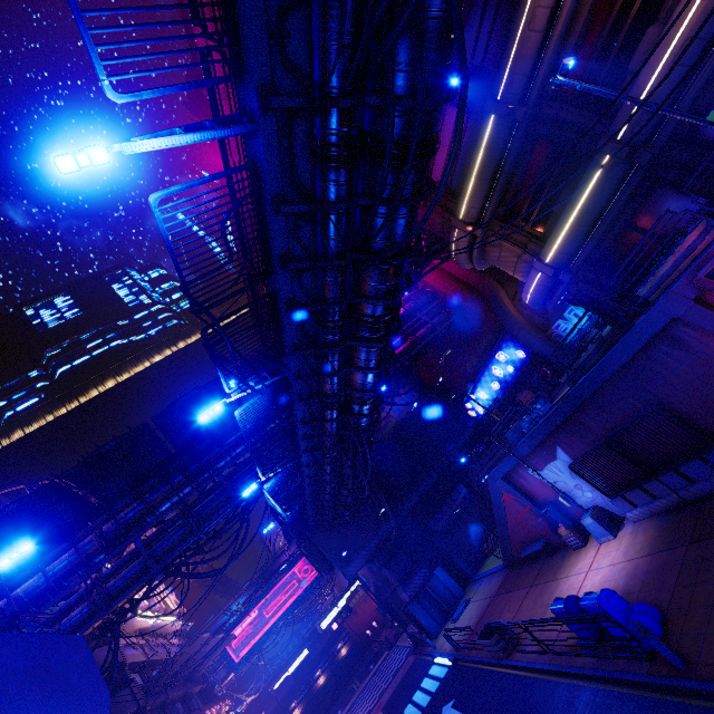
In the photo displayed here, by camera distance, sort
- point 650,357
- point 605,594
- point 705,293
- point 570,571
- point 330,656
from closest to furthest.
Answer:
point 705,293 < point 605,594 < point 650,357 < point 570,571 < point 330,656

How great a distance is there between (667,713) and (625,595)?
397cm

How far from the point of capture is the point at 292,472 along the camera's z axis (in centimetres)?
1964

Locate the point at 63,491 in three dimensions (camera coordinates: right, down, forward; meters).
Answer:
(-14.24, 6.51, 17.30)

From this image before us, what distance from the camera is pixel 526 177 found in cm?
1608

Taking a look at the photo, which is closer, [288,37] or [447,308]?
[288,37]

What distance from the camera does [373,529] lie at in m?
30.7

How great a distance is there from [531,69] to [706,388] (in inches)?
487

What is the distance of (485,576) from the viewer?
87.4 feet

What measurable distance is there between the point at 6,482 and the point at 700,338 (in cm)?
11049

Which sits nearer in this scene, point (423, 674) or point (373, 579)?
point (423, 674)

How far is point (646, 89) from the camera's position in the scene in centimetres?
1115

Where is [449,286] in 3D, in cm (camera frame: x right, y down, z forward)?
(858, -660, 3328)

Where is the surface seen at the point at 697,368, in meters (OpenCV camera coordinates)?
(9.42, 0.32, 9.87)

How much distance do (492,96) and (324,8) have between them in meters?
11.6

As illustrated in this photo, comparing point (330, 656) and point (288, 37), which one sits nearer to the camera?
point (288, 37)

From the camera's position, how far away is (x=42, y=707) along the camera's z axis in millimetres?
11055

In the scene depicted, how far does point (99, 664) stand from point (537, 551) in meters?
27.8

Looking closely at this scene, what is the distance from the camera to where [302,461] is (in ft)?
61.8

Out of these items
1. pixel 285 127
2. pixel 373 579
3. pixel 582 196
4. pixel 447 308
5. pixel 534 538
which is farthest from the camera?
pixel 373 579

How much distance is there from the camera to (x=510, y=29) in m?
13.4

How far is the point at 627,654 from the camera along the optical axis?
30.3 ft

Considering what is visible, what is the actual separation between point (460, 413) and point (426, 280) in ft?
48.7
